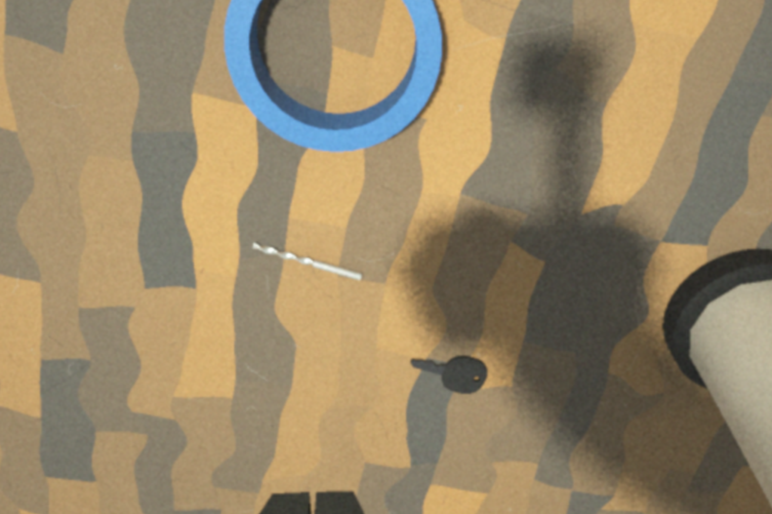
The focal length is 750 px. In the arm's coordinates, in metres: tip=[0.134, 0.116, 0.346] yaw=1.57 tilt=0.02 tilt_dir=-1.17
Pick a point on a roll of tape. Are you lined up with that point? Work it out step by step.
Roll of tape: pixel (286, 107)
Where the gripper would land: (364, 22)
Gap right in the picture ~ -0.039 m
Gap up in the picture ~ -0.036 m
Picture right, in the arm's axes = (cos(yaw), sin(yaw)) = (cos(1.57), sin(1.57)) = (0.001, 1.000)
Picture up, in the arm's axes = (-sin(yaw), cos(yaw)) = (-1.000, 0.001)
Move = gap right * picture right + gap up * picture up = -0.039 * (0.001, 1.000) + (-0.036) * (-1.000, 0.001) = (0.036, -0.039) m
Target = tip + move = (0.134, 0.116) + (0.036, -0.039) = (0.170, 0.077) m
Length of the move = sqrt(0.036**2 + (-0.039)**2) = 0.053 m
Lined up (within 0.02 m)? 0.053 >= 0.02, so no
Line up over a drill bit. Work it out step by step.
Drill bit: pixel (311, 262)
Where the gripper would land: (364, 22)
Gap right in the picture ~ -0.035 m
Gap up in the picture ~ -0.130 m
Picture right, in the arm's axes = (cos(yaw), sin(yaw)) = (cos(1.57), sin(1.57)) = (0.001, 1.000)
Picture up, in the arm's axes = (-sin(yaw), cos(yaw)) = (-1.000, 0.001)
Move = gap right * picture right + gap up * picture up = -0.035 * (0.001, 1.000) + (-0.130) * (-1.000, 0.001) = (0.130, -0.035) m
Target = tip + move = (0.134, 0.116) + (0.130, -0.035) = (0.264, 0.081) m
Length of the move = sqrt(0.130**2 + (-0.035)**2) = 0.135 m
Lined up before moving (within 0.02 m)? 0.135 >= 0.02, so no
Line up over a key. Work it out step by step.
Key: pixel (457, 372)
Where the gripper would land: (364, 22)
Gap right in the picture ~ 0.049 m
Gap up in the picture ~ -0.210 m
Picture right, in the arm's axes = (cos(yaw), sin(yaw)) = (cos(1.57), sin(1.57)) = (0.001, 1.000)
Picture up, in the arm's axes = (-sin(yaw), cos(yaw)) = (-1.000, 0.001)
Move = gap right * picture right + gap up * picture up = 0.049 * (0.001, 1.000) + (-0.210) * (-1.000, 0.001) = (0.210, 0.049) m
Target = tip + move = (0.134, 0.116) + (0.210, 0.049) = (0.344, 0.165) m
Length of the move = sqrt(0.210**2 + 0.049**2) = 0.216 m
Lined up before moving (within 0.02 m)? 0.216 >= 0.02, so no
